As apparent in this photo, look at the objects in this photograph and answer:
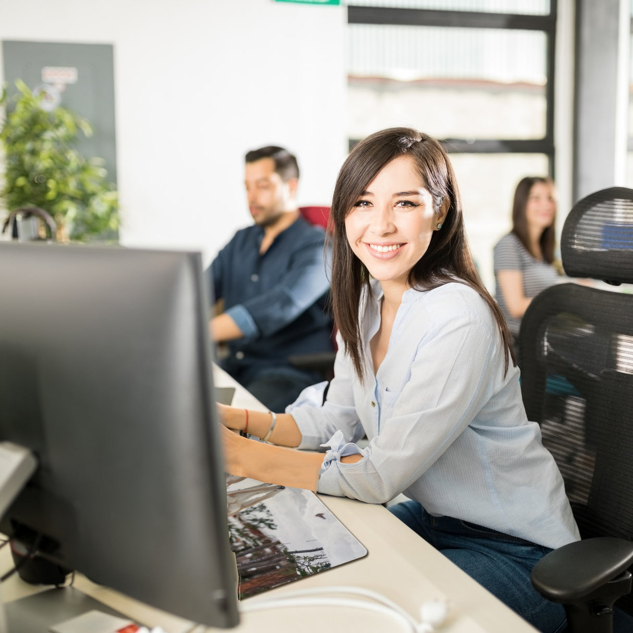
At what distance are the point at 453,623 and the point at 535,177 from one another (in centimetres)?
281

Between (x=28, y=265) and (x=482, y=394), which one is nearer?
(x=28, y=265)

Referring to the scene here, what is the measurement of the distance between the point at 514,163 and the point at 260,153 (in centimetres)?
237

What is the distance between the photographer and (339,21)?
390cm

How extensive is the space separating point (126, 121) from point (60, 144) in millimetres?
393

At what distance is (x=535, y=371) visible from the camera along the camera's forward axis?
1335 mm

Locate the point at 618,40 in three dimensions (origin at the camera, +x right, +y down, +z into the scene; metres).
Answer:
(1.89, -1.72, 4.16)

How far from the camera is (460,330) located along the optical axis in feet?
3.26

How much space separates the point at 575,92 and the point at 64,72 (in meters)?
3.14

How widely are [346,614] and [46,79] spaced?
3629mm

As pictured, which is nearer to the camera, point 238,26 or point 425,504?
point 425,504

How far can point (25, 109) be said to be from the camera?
3371 millimetres

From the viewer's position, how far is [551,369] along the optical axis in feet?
4.25

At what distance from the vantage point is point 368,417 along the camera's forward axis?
122 centimetres

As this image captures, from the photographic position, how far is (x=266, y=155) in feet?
8.60

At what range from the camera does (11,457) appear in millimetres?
604

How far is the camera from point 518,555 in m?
1.02

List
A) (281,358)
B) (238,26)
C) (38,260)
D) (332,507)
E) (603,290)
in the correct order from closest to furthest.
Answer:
(38,260), (332,507), (603,290), (281,358), (238,26)

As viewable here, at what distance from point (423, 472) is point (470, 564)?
15 centimetres

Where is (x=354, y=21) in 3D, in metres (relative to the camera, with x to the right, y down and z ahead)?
(0.23, -1.78, 4.01)

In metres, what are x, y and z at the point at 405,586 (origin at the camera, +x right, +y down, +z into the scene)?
(0.10, 0.32, 0.78)

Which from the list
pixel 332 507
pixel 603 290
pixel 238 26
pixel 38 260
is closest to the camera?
pixel 38 260

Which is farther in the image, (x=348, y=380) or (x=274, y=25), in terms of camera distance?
(x=274, y=25)
